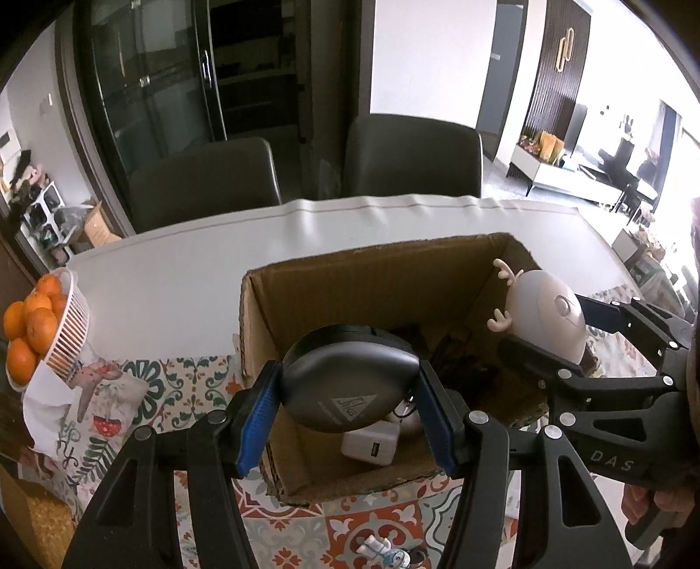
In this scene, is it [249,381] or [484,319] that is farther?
[484,319]

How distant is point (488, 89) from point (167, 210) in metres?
3.77

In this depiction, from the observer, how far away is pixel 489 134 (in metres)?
2.67

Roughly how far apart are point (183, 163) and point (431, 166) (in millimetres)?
604

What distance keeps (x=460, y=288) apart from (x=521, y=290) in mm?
130

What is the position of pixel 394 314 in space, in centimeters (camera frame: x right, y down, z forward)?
(4.8, 1.7, 26.7)

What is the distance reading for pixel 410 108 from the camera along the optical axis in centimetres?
105.1

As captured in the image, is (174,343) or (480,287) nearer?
(480,287)

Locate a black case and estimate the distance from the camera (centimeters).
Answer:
(346,390), 9.8 centimeters

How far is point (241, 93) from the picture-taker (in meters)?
2.10

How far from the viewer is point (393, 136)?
1.928 feet

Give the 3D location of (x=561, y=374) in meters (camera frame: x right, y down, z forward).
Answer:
(0.095, 0.034, 0.088)

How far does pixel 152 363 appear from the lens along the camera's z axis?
0.29 metres

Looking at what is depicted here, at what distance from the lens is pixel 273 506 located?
20.3 centimetres

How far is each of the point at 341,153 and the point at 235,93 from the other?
1.91m

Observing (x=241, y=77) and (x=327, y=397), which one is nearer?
(x=327, y=397)

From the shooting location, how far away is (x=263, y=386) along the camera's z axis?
0.09 meters

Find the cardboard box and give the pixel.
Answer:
[263, 315]

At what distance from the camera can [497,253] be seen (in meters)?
0.23
